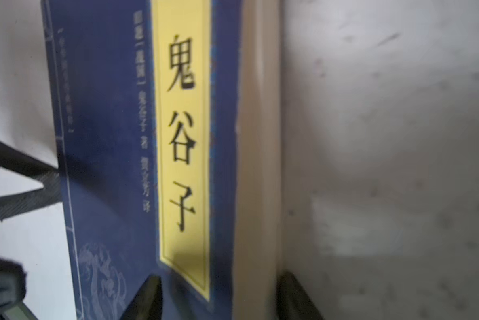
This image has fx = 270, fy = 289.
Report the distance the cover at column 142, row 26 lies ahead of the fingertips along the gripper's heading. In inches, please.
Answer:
1.6 inches along the approach axis.
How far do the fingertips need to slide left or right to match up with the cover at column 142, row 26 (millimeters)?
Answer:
About 26 millimeters to the left.
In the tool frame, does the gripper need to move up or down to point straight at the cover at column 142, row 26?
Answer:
The gripper should go up.
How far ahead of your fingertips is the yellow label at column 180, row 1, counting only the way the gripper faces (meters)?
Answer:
0.031 meters more.
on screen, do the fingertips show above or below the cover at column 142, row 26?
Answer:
In the photo, the fingertips are below the cover at column 142, row 26.
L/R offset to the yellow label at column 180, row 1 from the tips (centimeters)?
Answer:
From here, 1.1 centimeters to the left.
